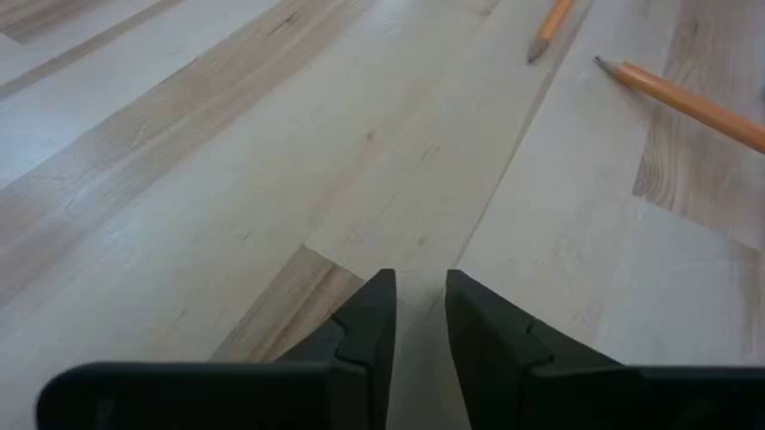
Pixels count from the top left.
- The orange wooden pencil at (723, 120), relative to the gripper: left side or right side? Use a full sentence.
- Relative to the end effector, the orange wooden pencil at (723, 120) falls on the right.
- Please estimate how far the orange wooden pencil at (723, 120) lies ahead of the gripper tips along its pointing axis. Use a full sentence.
- Along the tool axis, the orange wooden pencil at (723, 120) sits beyond the tool tip by 5.3 centimeters.
- Up or down relative to the camera picture to get the arm pointing at the orange wooden pencil at (723, 120)? Use a full sentence.
- In the camera picture, the vertical way to aim at the orange wooden pencil at (723, 120) is up.
